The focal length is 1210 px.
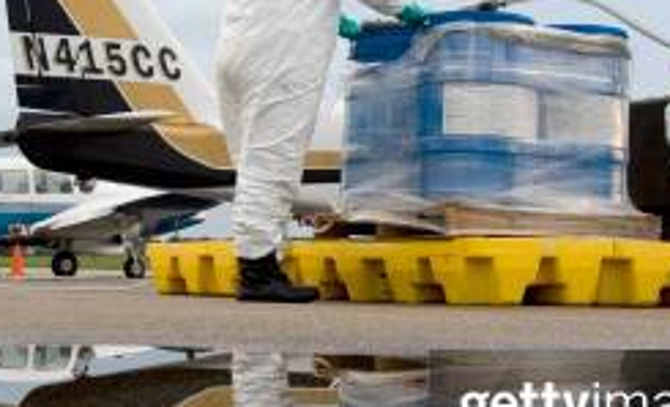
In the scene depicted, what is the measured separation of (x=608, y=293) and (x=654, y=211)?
2.25 meters

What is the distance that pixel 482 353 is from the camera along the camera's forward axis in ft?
10.2

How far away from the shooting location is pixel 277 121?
19.2 ft

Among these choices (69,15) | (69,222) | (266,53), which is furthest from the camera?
(69,222)

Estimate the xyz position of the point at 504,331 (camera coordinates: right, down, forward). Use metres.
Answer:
(0.56, 0.43, 4.04)

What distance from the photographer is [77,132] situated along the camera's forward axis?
11621mm

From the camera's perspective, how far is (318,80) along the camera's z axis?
5.94m

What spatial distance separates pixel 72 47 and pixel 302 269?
6.41m

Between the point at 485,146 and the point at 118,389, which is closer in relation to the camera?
the point at 118,389

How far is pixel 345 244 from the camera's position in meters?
6.48

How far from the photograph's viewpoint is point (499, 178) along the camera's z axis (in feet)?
20.3

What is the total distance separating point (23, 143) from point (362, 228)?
20.0 ft

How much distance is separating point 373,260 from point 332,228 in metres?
0.62

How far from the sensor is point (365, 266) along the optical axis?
21.1ft

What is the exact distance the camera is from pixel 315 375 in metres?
2.67

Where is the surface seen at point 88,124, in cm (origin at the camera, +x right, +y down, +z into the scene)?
(-236, -76, 1156)

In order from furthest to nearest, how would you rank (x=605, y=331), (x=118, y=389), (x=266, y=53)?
(x=266, y=53)
(x=605, y=331)
(x=118, y=389)

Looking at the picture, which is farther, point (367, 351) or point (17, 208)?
point (17, 208)

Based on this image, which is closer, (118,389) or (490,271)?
(118,389)

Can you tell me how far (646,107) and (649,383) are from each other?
6027mm

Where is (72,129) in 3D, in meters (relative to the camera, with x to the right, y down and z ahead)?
(-2.53, -0.71, 11.60)

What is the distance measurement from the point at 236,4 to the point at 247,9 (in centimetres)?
10

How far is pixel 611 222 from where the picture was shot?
646 cm
